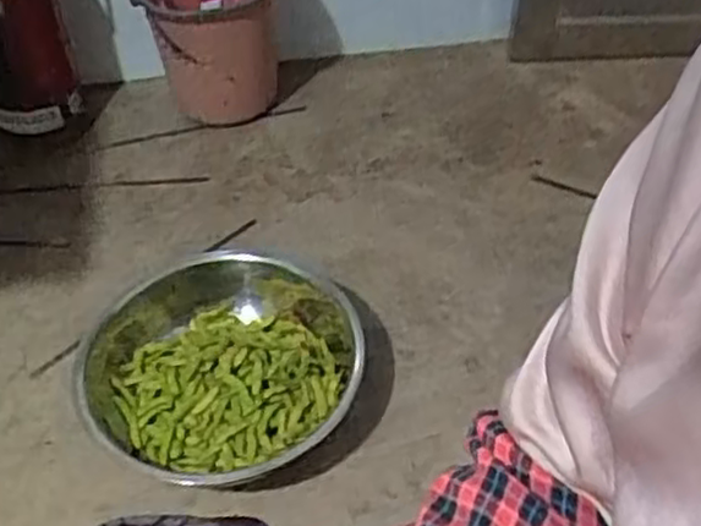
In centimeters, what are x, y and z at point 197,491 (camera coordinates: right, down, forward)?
(-17.5, 26.1, 98.5)

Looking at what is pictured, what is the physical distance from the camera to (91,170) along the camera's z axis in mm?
1405

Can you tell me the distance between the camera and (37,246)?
1.304 m

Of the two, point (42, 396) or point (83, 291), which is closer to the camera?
point (42, 396)

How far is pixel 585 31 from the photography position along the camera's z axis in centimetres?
168.3

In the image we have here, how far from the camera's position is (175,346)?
1.130 m

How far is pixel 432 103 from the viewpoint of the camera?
1.601 meters

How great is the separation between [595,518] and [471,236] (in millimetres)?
951

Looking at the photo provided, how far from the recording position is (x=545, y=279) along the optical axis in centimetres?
126.7

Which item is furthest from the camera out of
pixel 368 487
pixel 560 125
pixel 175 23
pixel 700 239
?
pixel 560 125

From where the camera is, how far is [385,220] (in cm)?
136.1

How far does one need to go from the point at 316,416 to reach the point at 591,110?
875 millimetres

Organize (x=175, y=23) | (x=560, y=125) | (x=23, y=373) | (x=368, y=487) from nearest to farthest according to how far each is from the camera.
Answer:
1. (x=368, y=487)
2. (x=23, y=373)
3. (x=175, y=23)
4. (x=560, y=125)

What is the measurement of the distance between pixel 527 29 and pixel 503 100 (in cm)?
17.9

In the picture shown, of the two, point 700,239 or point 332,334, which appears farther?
point 332,334

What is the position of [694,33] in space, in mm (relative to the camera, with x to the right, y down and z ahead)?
(680, -454, 1687)

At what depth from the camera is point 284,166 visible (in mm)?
1446

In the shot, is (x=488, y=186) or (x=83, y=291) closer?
(x=83, y=291)

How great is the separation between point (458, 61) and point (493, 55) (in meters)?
0.073

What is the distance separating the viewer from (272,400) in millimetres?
1025

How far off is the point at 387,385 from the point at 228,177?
0.483 meters

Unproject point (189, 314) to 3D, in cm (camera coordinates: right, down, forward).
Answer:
(-21.6, 6.9, 115.0)

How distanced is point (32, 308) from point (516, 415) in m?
0.980
